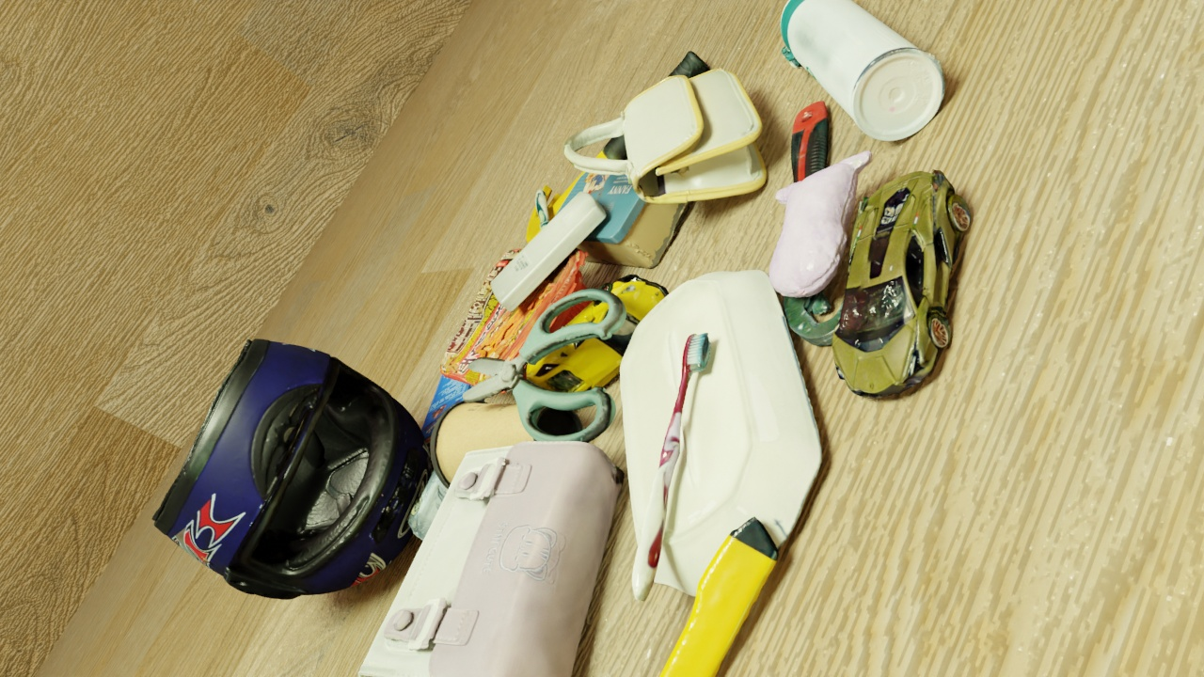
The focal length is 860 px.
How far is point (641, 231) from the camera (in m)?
0.848
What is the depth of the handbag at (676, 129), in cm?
79.2
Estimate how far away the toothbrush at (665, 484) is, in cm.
55.6
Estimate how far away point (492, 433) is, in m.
0.726
